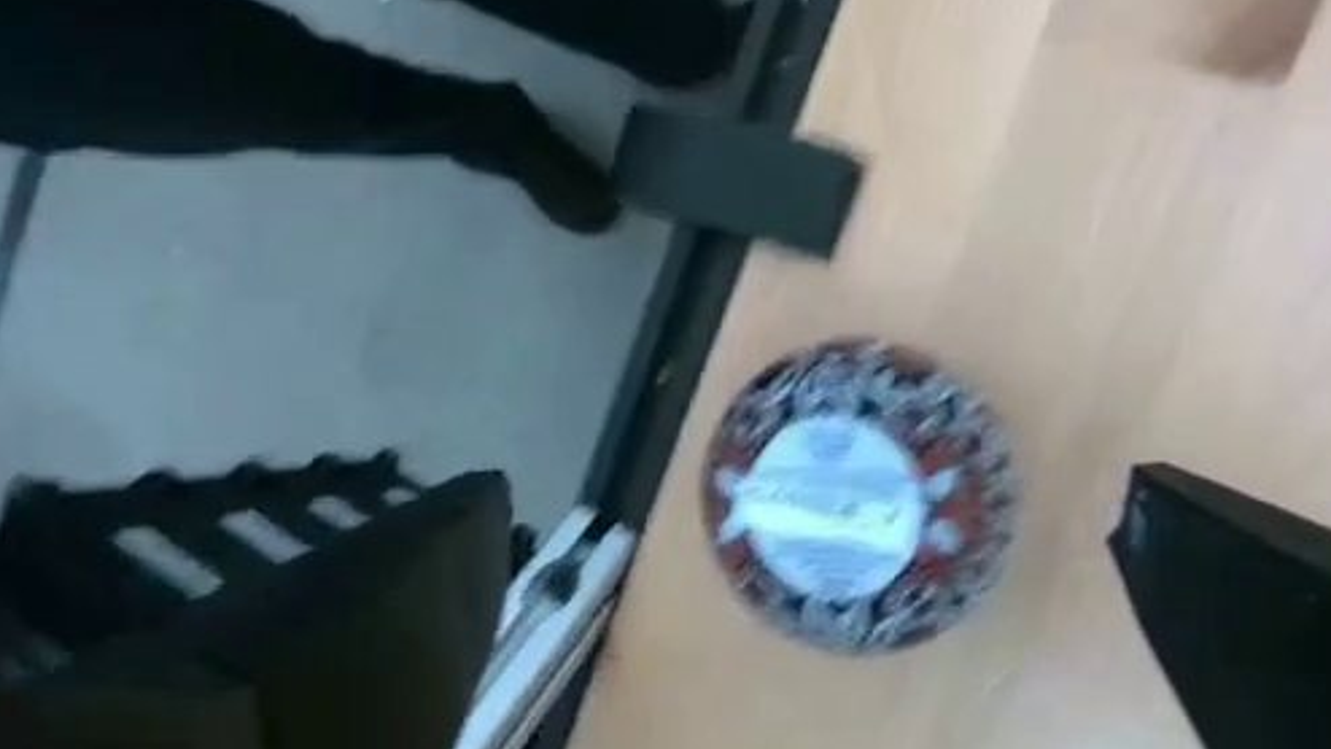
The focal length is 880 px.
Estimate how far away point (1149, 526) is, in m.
0.10
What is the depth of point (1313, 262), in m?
0.16
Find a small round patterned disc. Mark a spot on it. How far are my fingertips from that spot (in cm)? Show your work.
Where the fingertips would meet: at (811, 498), depth ≈ 10.9 cm
Small round patterned disc: at (863, 491), depth ≈ 15.8 cm
Forward = object depth - fingertip depth = 15.8 - 10.9 = 4.9 cm
Right of the fingertips ≈ 1.4 cm
Down from the fingertips ≈ 0.7 cm
Total distance = √(forward² + right² + down²) = √(4.9² + 1.4² + 0.7²) = 5.1 cm
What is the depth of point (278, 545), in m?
0.33
